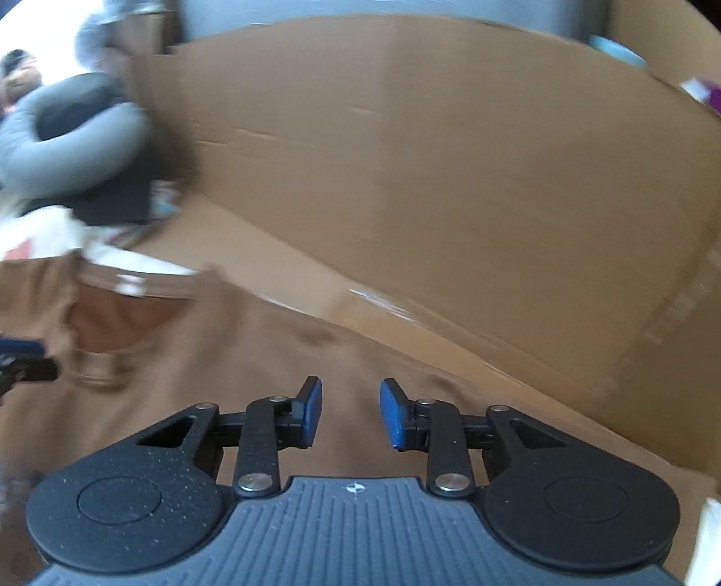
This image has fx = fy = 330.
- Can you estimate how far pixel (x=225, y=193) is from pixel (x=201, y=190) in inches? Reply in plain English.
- Pixel (x=201, y=190) and pixel (x=225, y=193) sit about 3.1 inches from each other.
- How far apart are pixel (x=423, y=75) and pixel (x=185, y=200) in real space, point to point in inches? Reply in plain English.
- As the crow flies, pixel (x=423, y=75) to pixel (x=185, y=200) is 15.5 inches.
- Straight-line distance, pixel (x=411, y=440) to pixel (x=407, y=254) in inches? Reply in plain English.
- The direct distance between pixel (x=411, y=440) and pixel (x=407, y=254) works out to 6.3 inches.
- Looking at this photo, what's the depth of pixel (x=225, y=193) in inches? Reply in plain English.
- Looking through the camera, pixel (x=225, y=193) is about 14.4 inches away.
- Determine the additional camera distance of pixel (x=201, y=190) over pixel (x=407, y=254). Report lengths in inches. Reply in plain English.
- Subtracting the depth of pixel (x=407, y=254) from that of pixel (x=201, y=190) gives 7.2 inches.
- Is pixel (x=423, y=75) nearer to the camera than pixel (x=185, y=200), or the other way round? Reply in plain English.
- Comparing how far pixel (x=185, y=200) and pixel (x=423, y=75) are from the camera, the nearer is pixel (x=423, y=75).
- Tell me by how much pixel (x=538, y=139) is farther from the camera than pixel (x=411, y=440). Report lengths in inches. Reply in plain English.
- The front-to-back separation from pixel (x=411, y=440) back to pixel (x=538, y=139) is 1.6 inches.
